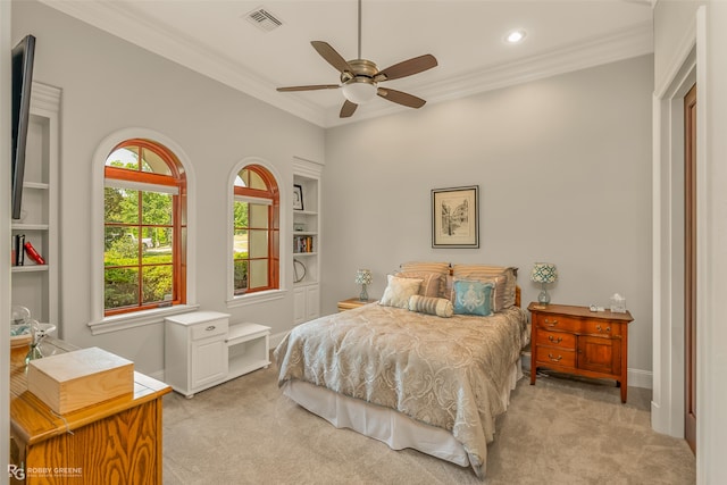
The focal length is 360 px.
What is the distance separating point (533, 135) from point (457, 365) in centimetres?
276

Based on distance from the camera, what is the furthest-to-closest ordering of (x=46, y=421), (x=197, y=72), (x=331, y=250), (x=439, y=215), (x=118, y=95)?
(x=331, y=250), (x=439, y=215), (x=197, y=72), (x=118, y=95), (x=46, y=421)

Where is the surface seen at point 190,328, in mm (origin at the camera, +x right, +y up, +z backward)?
(-1526, -760, -3164)

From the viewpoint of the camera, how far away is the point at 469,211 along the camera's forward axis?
4.15 metres

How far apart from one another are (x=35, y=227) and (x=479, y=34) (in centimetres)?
395

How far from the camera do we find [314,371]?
9.03 ft

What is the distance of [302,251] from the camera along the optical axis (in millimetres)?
5234

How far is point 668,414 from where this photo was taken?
8.17 ft

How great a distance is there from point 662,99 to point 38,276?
4734 millimetres

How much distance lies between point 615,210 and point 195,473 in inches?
157

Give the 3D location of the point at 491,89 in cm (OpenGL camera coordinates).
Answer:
(143, 172, -403)

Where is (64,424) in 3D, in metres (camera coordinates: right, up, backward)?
(-0.87, -0.53, -1.04)

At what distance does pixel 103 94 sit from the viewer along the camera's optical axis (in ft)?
9.71

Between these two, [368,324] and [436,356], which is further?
[368,324]

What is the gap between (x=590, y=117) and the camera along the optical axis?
3533 millimetres

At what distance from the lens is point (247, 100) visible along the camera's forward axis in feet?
13.8

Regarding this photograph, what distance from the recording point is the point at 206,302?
3.78 meters

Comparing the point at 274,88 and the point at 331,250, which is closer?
the point at 274,88

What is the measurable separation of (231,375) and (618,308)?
3.68 m

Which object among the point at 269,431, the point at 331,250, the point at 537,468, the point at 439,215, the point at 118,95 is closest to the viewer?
the point at 537,468

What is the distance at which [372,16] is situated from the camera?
305cm

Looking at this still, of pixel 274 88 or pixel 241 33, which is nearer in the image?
pixel 241 33

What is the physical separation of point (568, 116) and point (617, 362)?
2.37 meters
